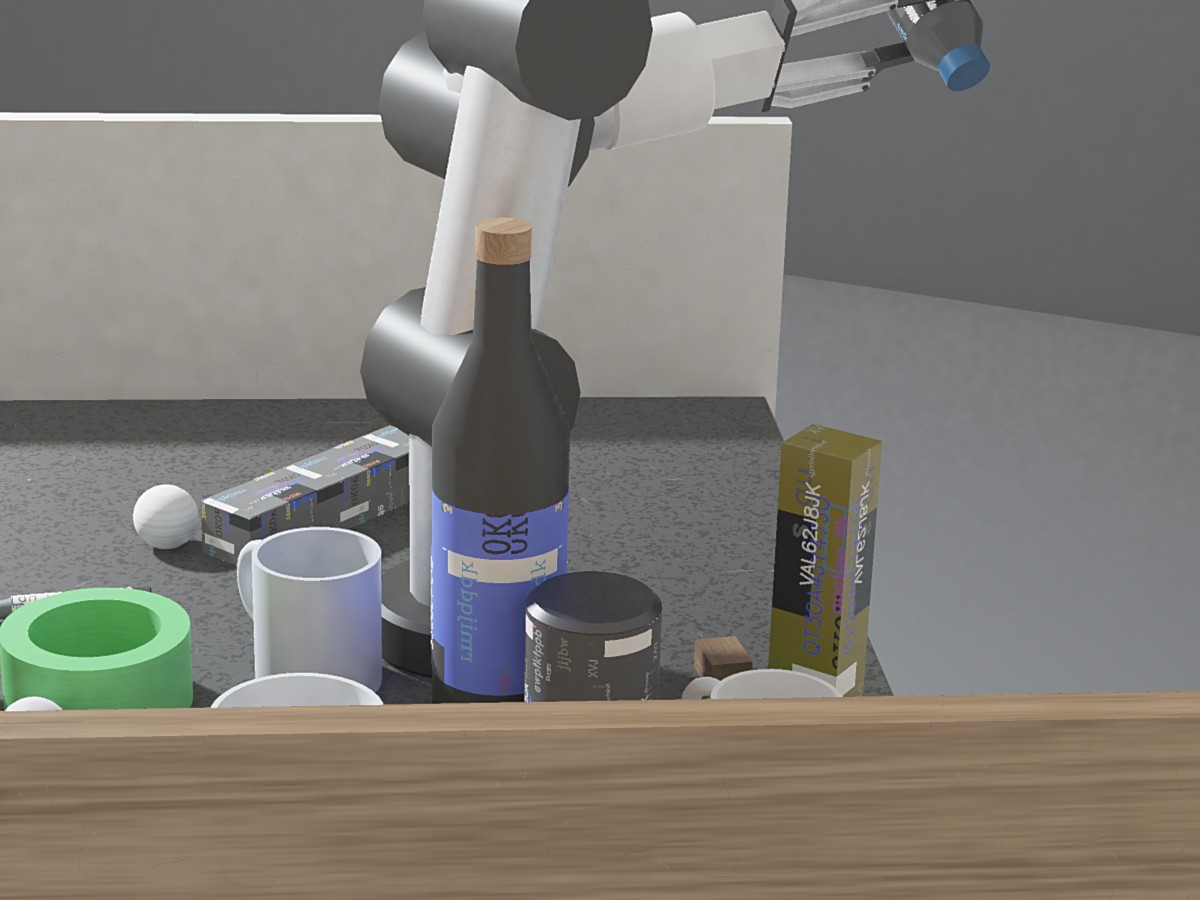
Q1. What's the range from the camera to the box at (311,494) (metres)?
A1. The camera is 1.59 meters from the box at (311,494).

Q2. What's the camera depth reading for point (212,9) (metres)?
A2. It's 4.73 meters away.

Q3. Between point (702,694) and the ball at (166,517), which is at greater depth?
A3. The ball at (166,517) is the more distant one.

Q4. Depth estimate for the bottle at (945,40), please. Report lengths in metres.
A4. 1.50 meters.

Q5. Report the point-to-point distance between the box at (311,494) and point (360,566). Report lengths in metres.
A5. About 0.18 meters.

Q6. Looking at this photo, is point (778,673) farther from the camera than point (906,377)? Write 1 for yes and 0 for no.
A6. 0

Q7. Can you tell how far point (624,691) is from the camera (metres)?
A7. The camera is 1.27 meters from point (624,691).

